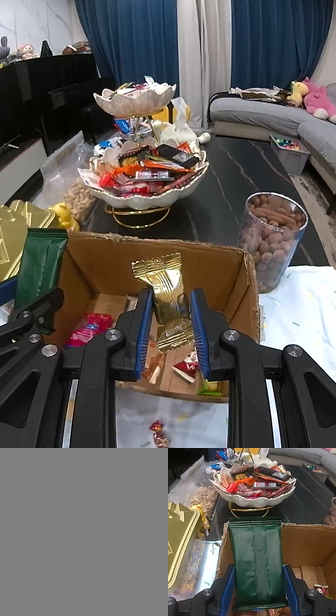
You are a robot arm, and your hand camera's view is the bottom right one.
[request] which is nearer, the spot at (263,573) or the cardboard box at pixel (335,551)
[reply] spot at (263,573)
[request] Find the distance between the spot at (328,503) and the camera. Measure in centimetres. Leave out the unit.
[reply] 52
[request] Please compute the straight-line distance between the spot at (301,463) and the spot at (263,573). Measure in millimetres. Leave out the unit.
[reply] 1828
